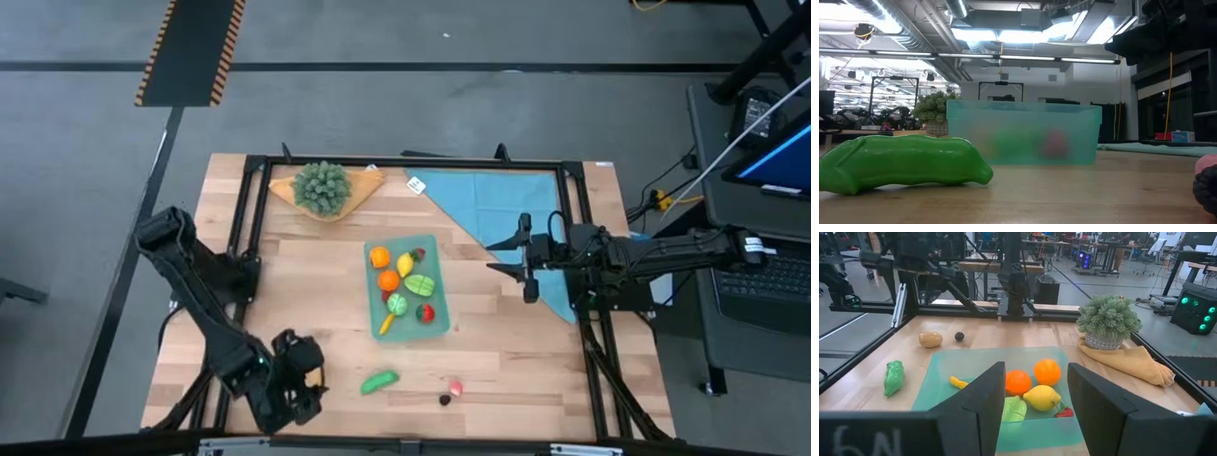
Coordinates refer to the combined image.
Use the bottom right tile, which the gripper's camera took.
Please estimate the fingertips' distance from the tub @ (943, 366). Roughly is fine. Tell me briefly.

The distance separating the tub @ (943, 366) from the fingertips is 324 millimeters.

